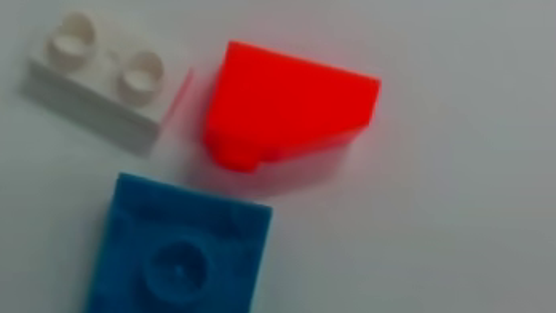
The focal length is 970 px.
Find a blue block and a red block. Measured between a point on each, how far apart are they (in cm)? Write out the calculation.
Blue block: at (181, 251), depth ≈ 19.0 cm
Red block: at (280, 107), depth ≈ 19.0 cm
Difference in the image plane ≈ 3.4 cm
Depth difference = 19.0 - 19.0 = 0.0 cm
Straight-line distance = √(difference in the image plane² + depth difference²) = √(3.4² + 0.0²) = 3.4 cm
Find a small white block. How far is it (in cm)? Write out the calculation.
Pixel: (127, 75)
Edge pixels: (42, 37), (176, 98)
Apparent size = √((176 - 42)² + (98 - 37)²) = 147 px
Real size ≈ 3.0 cm
Distance from the camera = focal length · real size / apparent size = 970 · 3.0 / 147 = 19.8 cm
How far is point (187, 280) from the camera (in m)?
0.19
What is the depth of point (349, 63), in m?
0.21
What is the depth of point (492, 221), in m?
0.20
